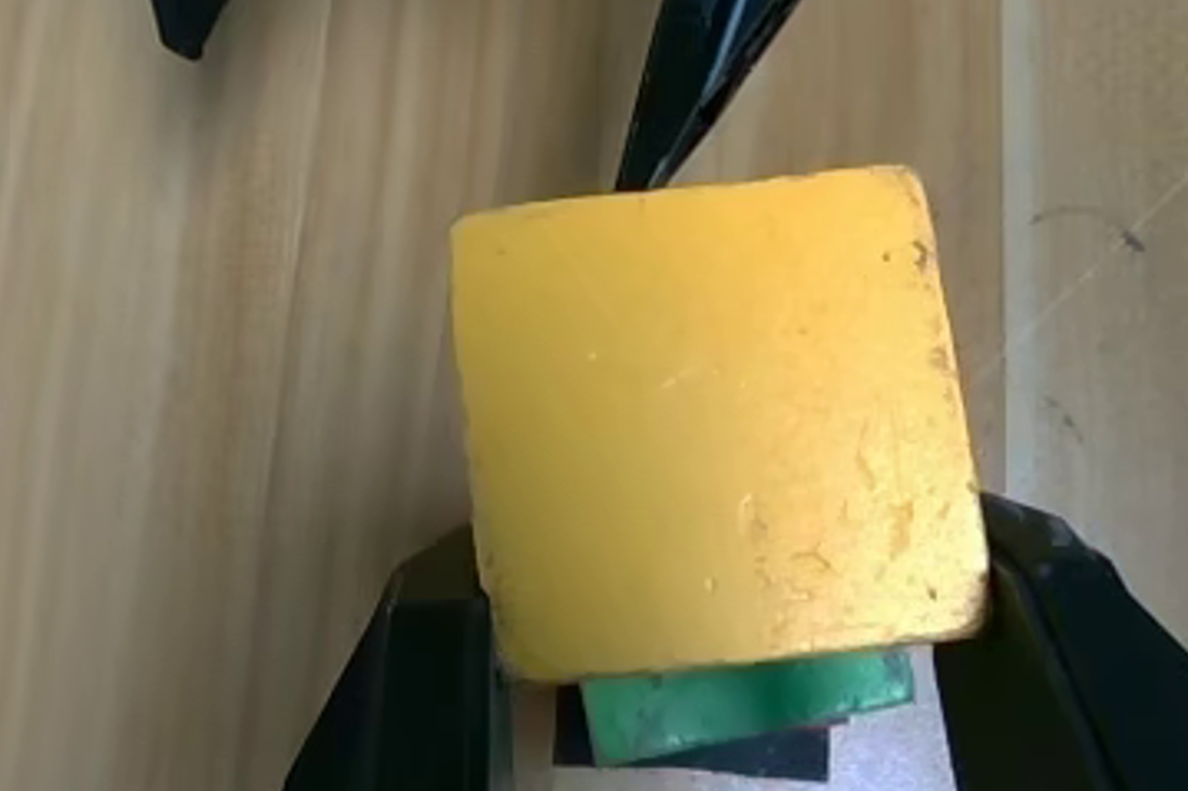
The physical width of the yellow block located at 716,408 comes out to 0.043 meters.
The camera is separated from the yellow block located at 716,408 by 0.112 meters.
